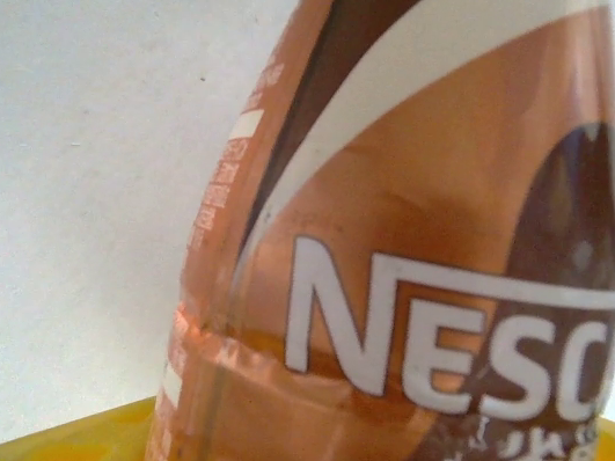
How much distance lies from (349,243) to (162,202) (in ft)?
0.225

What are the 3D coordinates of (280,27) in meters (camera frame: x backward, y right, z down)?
(-0.108, -0.006, -0.048)

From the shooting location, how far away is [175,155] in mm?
110

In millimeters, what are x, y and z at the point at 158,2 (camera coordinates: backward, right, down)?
(-104, -34, -52)

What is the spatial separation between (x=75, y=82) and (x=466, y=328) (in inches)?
3.90

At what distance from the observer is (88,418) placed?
77mm

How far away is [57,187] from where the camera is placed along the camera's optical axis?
108 millimetres

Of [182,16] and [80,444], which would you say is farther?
[182,16]

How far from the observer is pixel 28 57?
10.3 cm

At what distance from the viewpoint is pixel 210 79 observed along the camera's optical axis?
109mm

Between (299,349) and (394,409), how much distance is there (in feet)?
0.044

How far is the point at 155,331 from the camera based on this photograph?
4.61 inches

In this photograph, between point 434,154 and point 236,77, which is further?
point 236,77

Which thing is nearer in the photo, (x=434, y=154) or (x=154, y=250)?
(x=434, y=154)

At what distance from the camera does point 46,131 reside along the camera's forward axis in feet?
0.347

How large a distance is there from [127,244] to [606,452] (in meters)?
0.104

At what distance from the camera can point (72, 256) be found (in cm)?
11.1
